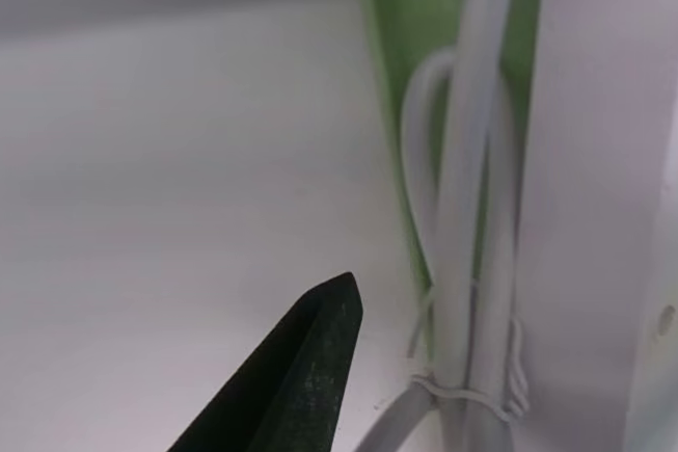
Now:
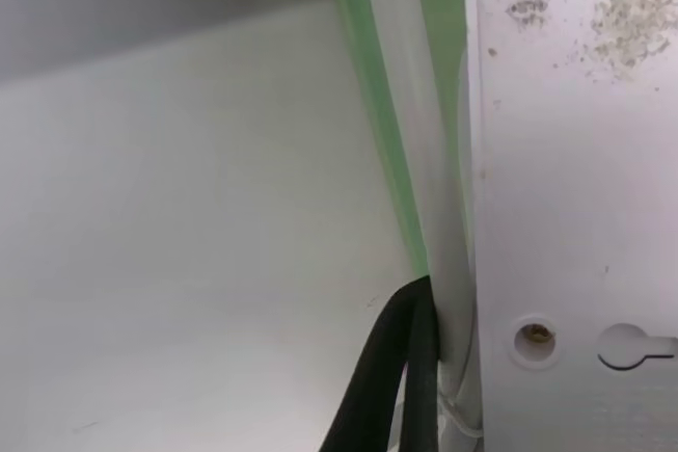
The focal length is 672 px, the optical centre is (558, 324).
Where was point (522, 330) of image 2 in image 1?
moved
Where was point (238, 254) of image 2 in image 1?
[204, 322]
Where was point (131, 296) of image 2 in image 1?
[66, 353]
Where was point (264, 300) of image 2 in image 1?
hidden
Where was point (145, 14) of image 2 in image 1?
out of view
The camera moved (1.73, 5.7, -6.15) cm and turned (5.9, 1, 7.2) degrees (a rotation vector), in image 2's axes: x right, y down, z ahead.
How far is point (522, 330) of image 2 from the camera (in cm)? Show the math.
Match in image 1: it moved, so can't triangulate
Estimated depth: about 10.4 cm
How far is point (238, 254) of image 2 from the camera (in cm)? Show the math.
Match in image 1: (204, 322)
Lens distortion: small
Corrected for the turn = (204, 322) rotated by (-5.9, -1, -7.2) degrees = (193, 438)
Parallax in y = 438 - 254 = 184 px
Pixels from centre = 438 - 324 = 114 px
Depth = (focal length * move down - pixels from centre * move ahead) / parallax = (672 * 5.7 - 114 * (-6.15)) / 184 = (3830.4 - (-701.1)) / 184 = 4531.5 / 184 = 24.6 cm
